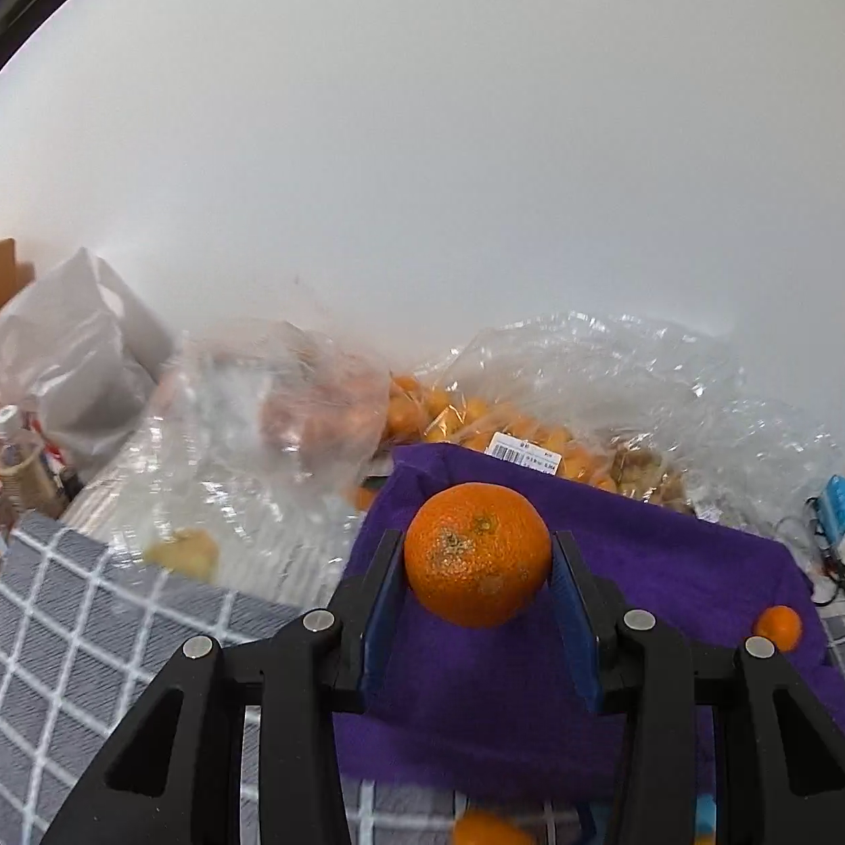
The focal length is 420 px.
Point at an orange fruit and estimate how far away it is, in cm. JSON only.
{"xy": [478, 544], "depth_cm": 10.1}
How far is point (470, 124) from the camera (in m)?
0.290
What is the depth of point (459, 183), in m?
0.319
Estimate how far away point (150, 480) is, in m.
0.194
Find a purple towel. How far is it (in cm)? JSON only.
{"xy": [471, 712], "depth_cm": 17.1}
